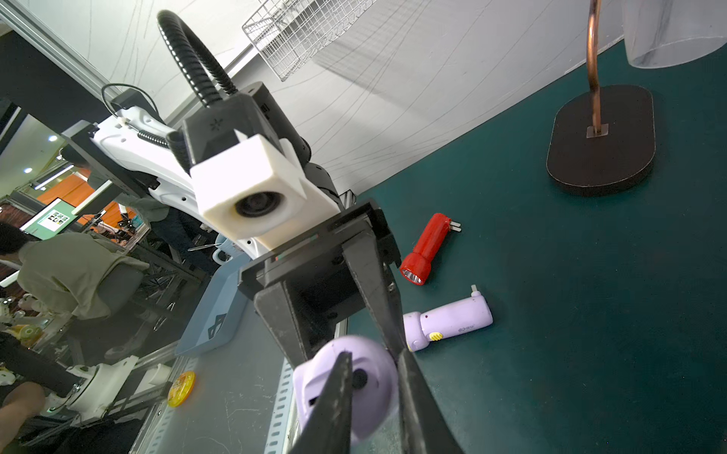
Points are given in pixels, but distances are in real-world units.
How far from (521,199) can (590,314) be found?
190 mm

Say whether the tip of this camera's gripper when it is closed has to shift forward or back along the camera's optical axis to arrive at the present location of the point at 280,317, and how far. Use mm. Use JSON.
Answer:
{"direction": "forward", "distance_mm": 42}

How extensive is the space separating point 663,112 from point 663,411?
389 millimetres

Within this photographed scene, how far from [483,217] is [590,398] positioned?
254 millimetres

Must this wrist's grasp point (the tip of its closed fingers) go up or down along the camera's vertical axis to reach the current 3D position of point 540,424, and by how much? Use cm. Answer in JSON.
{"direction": "down", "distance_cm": 13.4}

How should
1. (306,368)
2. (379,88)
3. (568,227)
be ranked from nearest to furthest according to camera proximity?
(306,368) → (568,227) → (379,88)

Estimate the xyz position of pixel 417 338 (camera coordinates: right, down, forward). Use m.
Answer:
(0.060, 0.141, 0.332)

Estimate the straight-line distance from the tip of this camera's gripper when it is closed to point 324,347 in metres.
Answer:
0.021

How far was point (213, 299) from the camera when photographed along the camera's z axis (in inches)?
31.63

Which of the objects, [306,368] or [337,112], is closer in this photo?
[306,368]

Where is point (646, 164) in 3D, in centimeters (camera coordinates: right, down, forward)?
(35.2, -6.9, 32.4)

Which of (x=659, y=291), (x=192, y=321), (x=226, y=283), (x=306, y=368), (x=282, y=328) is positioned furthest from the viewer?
(x=226, y=283)

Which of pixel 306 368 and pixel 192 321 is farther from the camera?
pixel 192 321

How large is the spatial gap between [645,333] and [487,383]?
15.8cm

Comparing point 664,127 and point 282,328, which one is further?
point 664,127

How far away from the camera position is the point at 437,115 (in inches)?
24.94

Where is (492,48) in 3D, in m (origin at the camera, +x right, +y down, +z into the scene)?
(0.259, -0.347, 0.546)

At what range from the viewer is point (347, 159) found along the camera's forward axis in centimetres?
72.7

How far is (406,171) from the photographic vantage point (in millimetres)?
643

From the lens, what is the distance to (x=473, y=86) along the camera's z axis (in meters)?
0.591

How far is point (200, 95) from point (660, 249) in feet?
1.432

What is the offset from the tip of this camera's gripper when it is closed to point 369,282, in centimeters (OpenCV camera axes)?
(-0.1, -2.0, 4.6)

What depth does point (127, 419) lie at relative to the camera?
2.384ft

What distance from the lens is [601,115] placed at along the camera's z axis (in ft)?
1.343

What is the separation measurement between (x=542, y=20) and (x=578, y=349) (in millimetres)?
574

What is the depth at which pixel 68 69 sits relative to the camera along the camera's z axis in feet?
2.003

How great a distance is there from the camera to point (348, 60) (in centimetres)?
57.6
